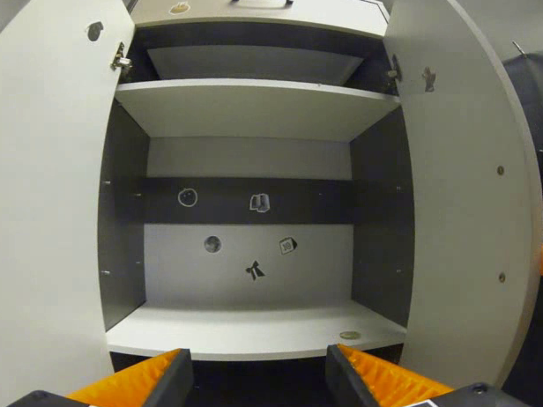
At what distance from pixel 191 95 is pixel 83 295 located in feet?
1.275

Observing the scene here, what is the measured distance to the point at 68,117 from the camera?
0.816ft

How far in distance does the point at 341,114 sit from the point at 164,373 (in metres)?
0.549

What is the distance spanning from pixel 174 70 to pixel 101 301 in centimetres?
60.5

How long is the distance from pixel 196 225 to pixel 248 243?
129 millimetres

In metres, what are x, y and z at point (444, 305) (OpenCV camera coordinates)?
(0.236, 0.150, 0.305)

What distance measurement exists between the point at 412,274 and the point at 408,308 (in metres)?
0.070

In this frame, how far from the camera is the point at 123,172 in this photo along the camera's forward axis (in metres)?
0.471

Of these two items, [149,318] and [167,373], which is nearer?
[167,373]

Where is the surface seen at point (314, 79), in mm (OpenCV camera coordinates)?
(118, -376, 683)

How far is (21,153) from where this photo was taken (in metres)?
0.176

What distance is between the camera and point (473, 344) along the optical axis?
9.08 inches

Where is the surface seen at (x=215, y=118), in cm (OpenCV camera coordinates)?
(-11.1, -19.8, 54.3)

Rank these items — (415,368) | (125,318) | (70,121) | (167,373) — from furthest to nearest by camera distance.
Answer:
(125,318), (415,368), (70,121), (167,373)

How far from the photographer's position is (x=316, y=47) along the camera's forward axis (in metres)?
0.517

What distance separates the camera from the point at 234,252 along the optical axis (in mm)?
636

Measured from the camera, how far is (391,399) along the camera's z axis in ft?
0.257

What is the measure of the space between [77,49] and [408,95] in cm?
49.3

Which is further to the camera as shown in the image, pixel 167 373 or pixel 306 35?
pixel 306 35

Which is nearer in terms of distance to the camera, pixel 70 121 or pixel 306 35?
pixel 70 121

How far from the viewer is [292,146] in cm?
67.9

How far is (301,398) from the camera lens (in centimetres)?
45.8

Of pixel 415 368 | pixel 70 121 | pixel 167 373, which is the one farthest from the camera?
pixel 415 368
